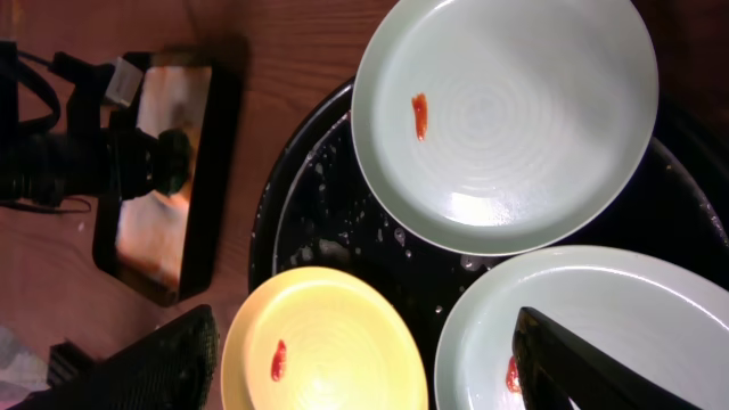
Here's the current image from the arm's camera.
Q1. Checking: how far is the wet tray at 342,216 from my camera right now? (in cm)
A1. 32cm

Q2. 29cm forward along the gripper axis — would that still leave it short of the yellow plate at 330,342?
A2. nope

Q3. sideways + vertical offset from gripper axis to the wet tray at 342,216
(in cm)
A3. 2cm to the left and 7cm down

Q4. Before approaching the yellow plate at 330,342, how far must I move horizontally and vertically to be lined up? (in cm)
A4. 3cm to the left and 16cm down

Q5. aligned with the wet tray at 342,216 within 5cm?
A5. nope

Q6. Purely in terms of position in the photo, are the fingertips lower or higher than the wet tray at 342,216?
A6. lower

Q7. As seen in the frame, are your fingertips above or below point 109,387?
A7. above

